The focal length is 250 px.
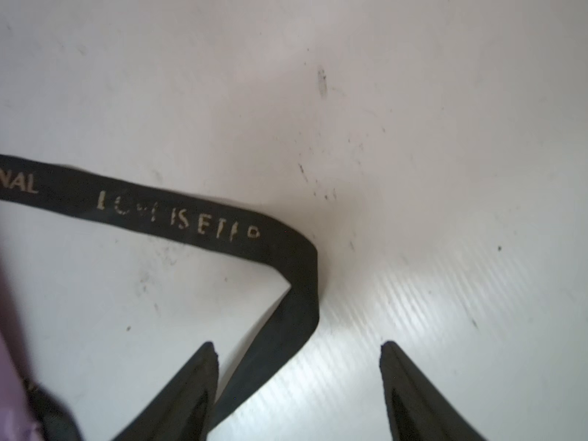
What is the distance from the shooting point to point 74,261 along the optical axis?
0.146 m

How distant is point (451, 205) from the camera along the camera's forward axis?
122mm

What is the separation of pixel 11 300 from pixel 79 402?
6.9 centimetres

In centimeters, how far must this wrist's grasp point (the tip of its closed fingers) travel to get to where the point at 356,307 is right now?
4.7

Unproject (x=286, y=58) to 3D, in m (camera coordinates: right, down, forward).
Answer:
(-0.004, -0.079, 0.126)

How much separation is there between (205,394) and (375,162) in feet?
0.382

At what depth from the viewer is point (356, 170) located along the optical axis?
0.126m

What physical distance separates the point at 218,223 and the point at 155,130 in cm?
6.0

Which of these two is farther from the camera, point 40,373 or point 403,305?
point 40,373

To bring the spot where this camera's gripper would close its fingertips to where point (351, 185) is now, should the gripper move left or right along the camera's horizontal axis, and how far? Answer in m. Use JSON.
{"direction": "right", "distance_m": 0.029}

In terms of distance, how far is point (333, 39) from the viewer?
0.123 meters

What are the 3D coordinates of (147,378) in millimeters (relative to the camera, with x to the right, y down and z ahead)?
(-83, 84, 145)

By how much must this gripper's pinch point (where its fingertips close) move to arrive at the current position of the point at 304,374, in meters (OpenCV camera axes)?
(0.004, 0.030, 0.040)

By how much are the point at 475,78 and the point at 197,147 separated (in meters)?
0.145

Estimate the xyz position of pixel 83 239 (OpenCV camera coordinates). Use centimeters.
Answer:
(-12.0, 1.0, 14.4)

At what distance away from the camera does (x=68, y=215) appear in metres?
0.144

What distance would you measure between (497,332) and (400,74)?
131 mm

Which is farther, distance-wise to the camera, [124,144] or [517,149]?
[124,144]

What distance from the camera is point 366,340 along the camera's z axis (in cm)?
13.1

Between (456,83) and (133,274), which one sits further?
(133,274)

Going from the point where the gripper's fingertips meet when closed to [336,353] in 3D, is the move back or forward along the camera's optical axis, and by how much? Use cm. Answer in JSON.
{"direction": "forward", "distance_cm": 3.7}

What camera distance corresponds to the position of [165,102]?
13.4 centimetres

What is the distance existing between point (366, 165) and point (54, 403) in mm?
222

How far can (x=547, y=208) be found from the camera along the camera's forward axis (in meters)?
0.117

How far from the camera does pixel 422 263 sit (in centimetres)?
12.5
